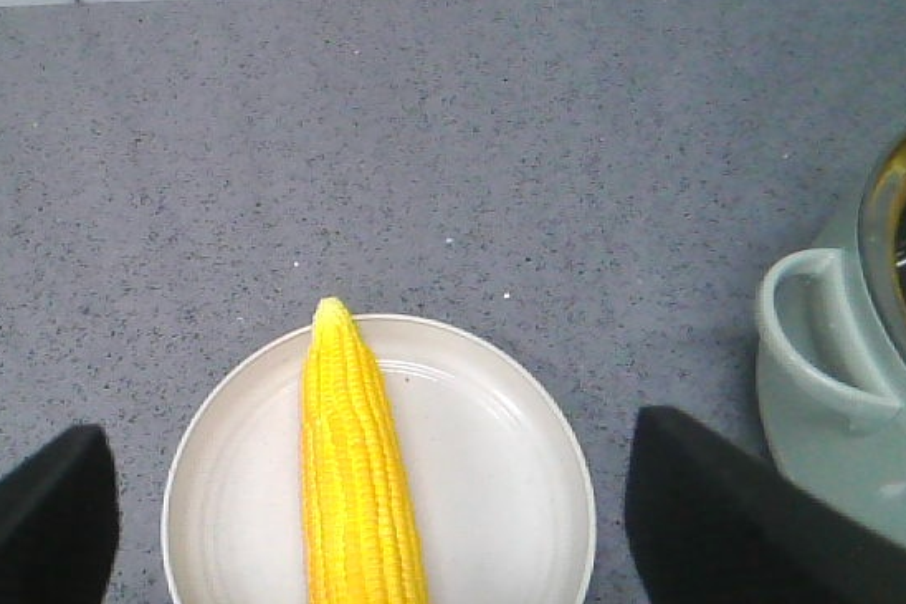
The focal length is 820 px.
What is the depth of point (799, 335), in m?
0.34
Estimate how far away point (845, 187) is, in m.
0.52
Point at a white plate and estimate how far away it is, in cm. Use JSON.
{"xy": [496, 469], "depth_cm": 40.2}
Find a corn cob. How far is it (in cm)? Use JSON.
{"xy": [367, 596], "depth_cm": 33.1}
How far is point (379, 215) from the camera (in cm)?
51.4
